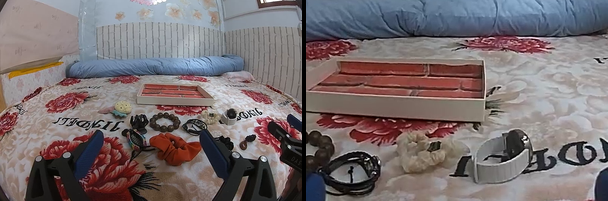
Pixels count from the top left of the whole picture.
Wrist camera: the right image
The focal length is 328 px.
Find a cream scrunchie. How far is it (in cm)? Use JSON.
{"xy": [423, 151], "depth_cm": 36.0}
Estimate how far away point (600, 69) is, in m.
0.698
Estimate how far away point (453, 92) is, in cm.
57.9
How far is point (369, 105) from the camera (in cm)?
46.5
